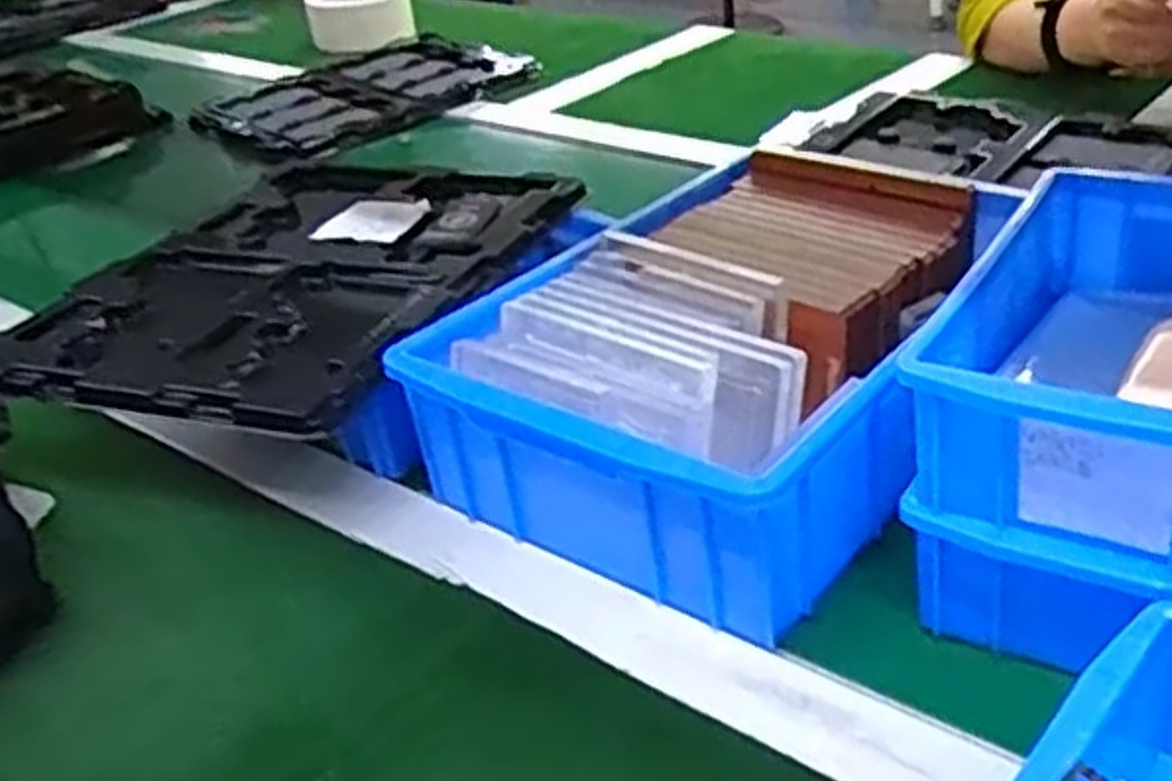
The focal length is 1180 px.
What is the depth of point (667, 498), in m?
0.528
